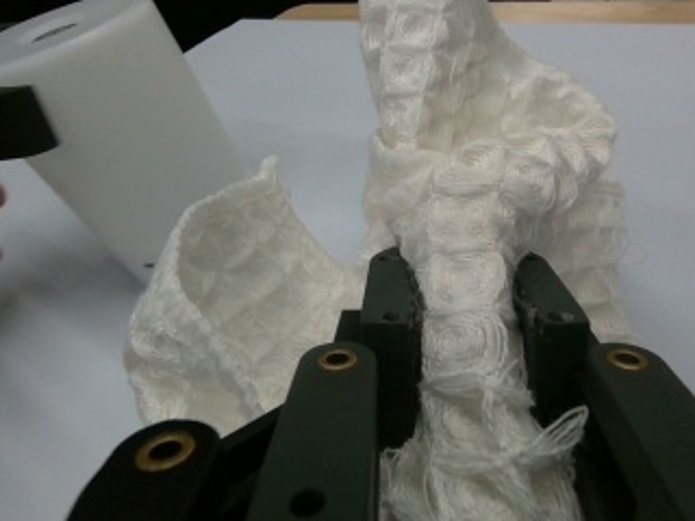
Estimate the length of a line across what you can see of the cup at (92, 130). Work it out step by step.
Real span: about 8.4 cm
Edges: (41, 177), (179, 52)
Span in pixels = sqrt((179 - 41)^2 + (177 - 52)^2) = 186 px
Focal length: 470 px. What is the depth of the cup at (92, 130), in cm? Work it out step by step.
Distance from the camera = focal length * real span / span in pixels = 470 * 8.4 / 186 = 21.2 cm
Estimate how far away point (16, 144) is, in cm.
18.6
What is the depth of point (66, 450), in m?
0.201
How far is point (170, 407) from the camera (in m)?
0.105
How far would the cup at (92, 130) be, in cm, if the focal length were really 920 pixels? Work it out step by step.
Distance from the camera = focal length * real span / span in pixels = 920 * 8.4 / 186 = 41.5 cm
